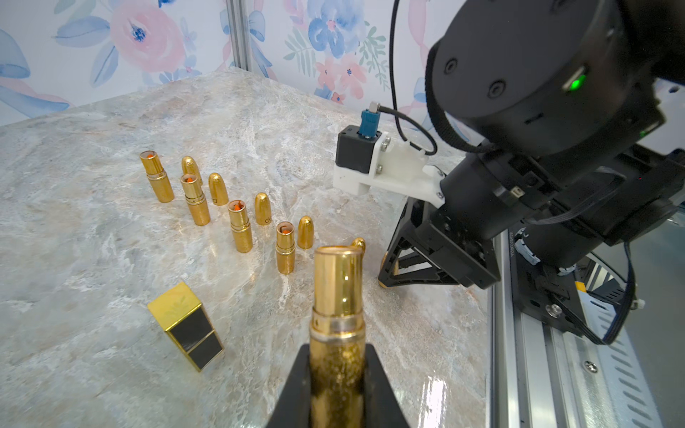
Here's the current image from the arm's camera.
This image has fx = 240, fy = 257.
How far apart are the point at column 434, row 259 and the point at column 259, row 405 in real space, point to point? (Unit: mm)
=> 167 millimeters
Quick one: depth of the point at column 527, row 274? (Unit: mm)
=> 291 millimeters
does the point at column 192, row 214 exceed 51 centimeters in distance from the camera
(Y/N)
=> N
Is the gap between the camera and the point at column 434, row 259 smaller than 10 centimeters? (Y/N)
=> N
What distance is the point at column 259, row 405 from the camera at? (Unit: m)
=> 0.180 meters
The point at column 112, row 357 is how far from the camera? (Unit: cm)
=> 18.8 centimeters
